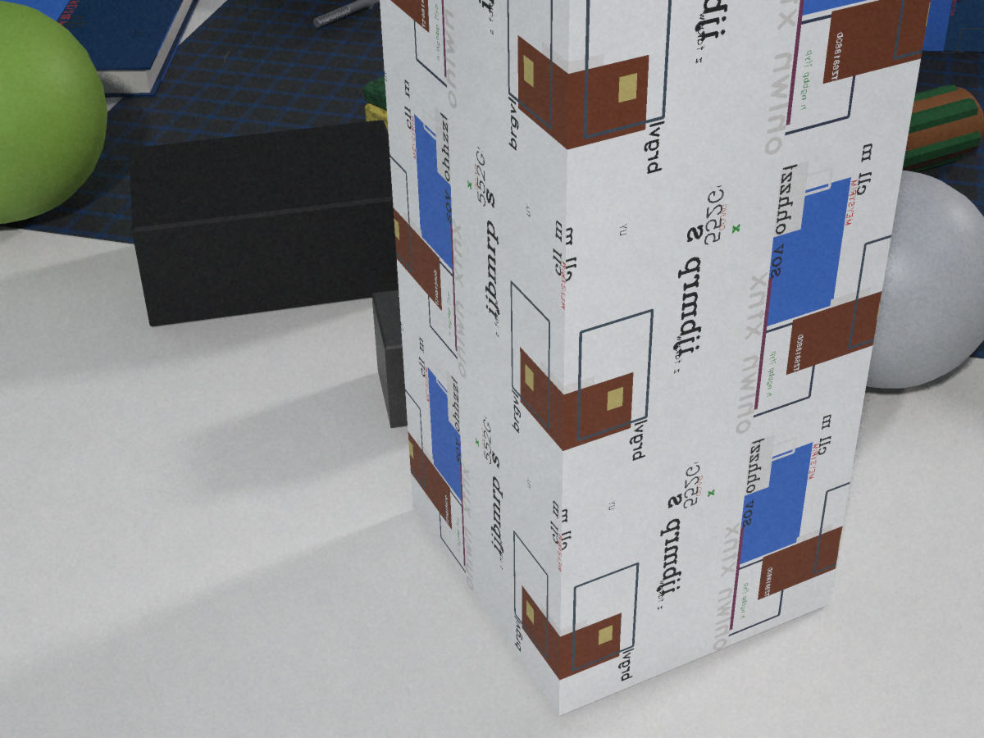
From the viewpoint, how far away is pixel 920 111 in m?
0.472

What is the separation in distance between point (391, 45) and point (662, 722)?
14.7 centimetres

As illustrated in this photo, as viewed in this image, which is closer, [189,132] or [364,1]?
[189,132]

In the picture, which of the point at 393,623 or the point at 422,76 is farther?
the point at 393,623

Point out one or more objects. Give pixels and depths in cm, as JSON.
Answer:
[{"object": "block", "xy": [263, 221], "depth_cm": 40.7}]

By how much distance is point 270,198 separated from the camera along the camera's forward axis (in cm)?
41.3

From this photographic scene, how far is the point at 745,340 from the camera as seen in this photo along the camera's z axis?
0.875 feet

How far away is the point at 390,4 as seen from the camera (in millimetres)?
274

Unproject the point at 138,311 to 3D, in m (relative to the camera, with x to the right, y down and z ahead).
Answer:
(-0.103, -0.017, 0.428)

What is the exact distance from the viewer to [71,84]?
1.450ft

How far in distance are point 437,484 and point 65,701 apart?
0.303 ft

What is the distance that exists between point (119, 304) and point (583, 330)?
0.223m

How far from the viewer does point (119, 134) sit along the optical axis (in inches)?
20.40

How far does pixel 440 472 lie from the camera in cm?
32.8

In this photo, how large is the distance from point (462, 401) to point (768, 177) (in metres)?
0.085

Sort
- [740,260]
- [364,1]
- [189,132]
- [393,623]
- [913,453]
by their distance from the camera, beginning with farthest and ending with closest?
[364,1] > [189,132] > [913,453] > [393,623] > [740,260]

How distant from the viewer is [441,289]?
0.963ft

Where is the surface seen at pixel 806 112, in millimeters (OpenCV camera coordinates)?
(52, -43, 244)
